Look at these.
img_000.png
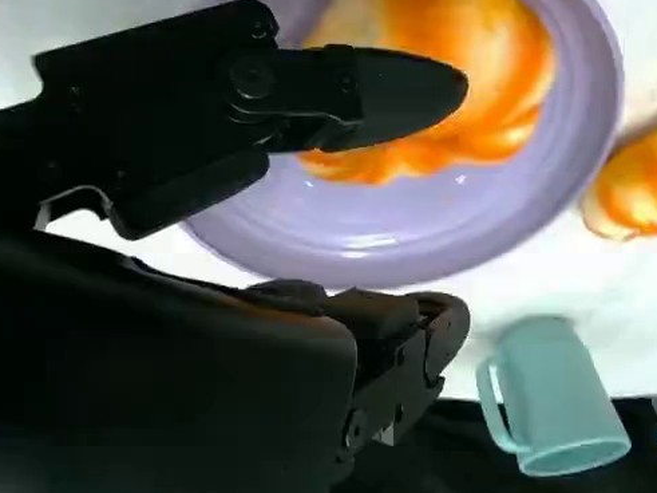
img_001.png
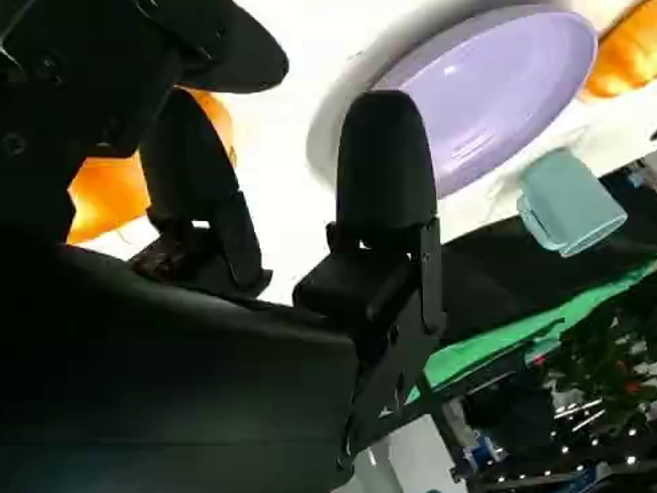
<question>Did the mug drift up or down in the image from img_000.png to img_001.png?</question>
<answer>up</answer>
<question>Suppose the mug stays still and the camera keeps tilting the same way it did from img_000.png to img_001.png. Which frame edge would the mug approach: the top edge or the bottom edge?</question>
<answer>the top edge</answer>
